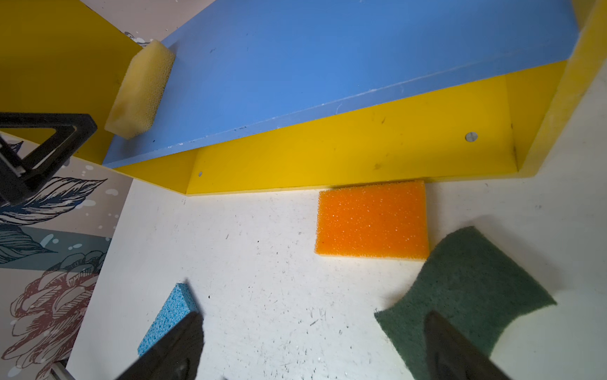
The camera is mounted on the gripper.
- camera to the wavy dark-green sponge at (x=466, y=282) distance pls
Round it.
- 18 cm
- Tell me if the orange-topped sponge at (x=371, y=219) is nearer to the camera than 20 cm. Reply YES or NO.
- NO
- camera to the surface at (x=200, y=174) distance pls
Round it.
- 46 cm
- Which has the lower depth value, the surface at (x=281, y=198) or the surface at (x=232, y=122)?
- the surface at (x=232, y=122)
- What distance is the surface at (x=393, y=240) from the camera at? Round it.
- 22 cm
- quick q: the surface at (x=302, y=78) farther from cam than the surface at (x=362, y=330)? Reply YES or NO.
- NO
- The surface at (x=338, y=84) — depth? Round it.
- 15 cm
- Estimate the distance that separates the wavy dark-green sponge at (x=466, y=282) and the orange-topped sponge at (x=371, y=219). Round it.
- 9 cm
